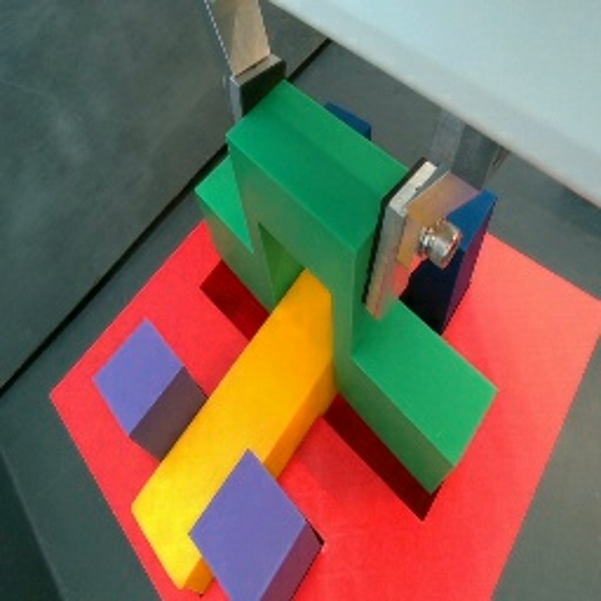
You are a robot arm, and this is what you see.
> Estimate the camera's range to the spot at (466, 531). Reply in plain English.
Seen from the camera, the spot at (466, 531) lies at a depth of 6.5 in.
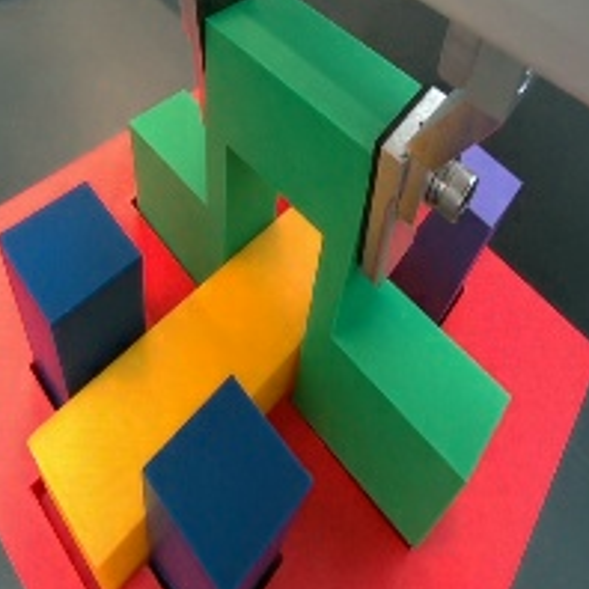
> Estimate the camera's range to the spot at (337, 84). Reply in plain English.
Seen from the camera, the spot at (337, 84) lies at a depth of 4.6 in.
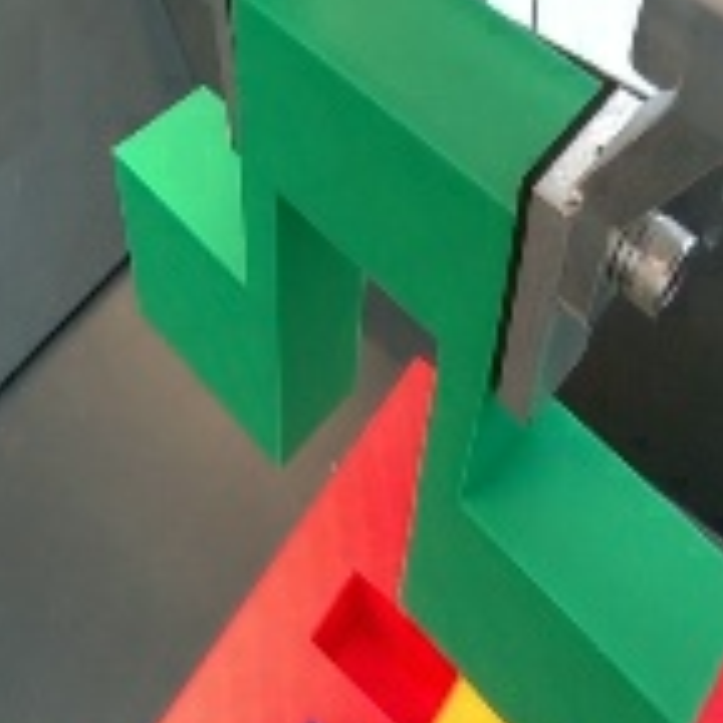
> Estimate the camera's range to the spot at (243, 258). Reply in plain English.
Seen from the camera, the spot at (243, 258) lies at a depth of 7.1 in.
